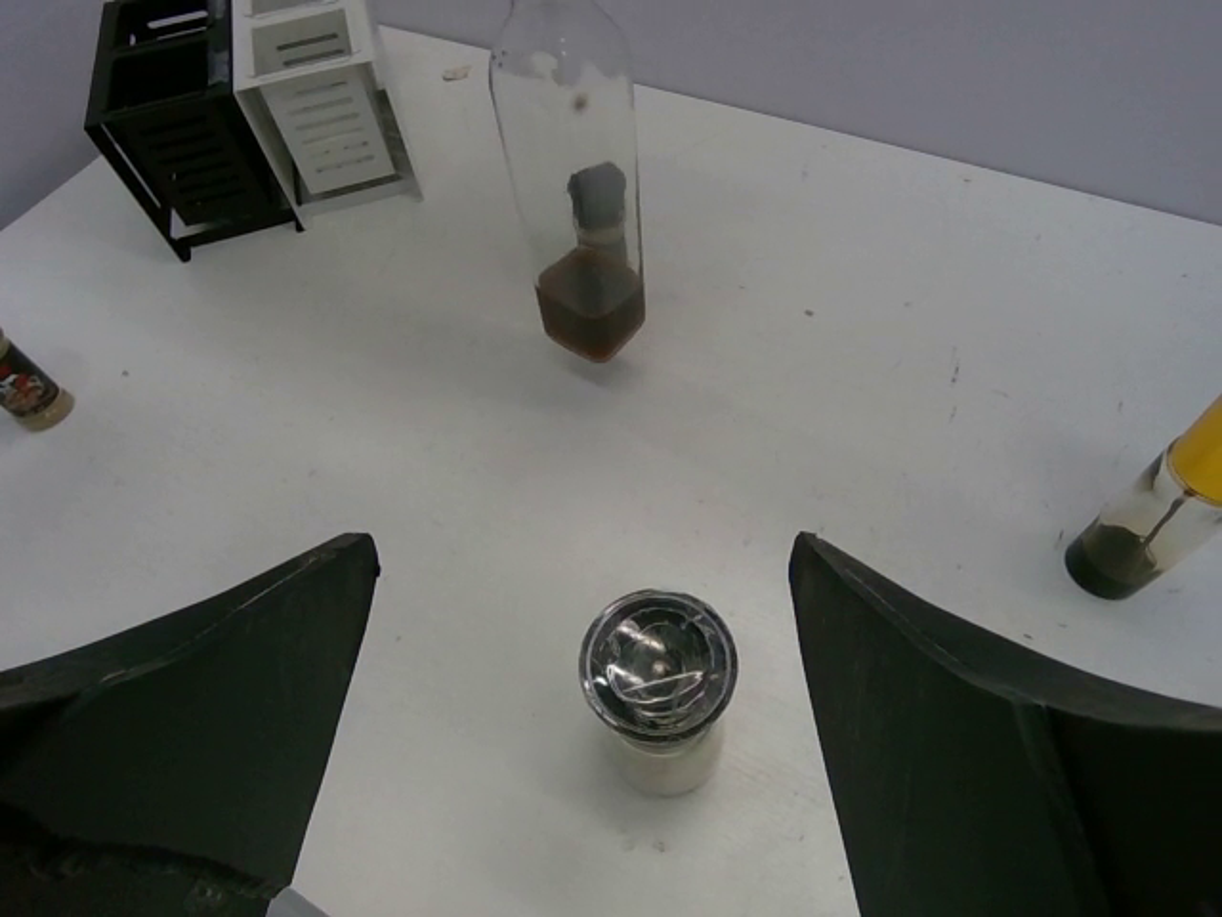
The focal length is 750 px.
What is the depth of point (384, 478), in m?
0.51
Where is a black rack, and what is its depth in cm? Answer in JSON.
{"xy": [167, 125], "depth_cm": 56.0}
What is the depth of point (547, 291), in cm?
45.3
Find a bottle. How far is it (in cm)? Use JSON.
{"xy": [558, 75], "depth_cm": 33.9}
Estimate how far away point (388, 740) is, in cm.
41.7
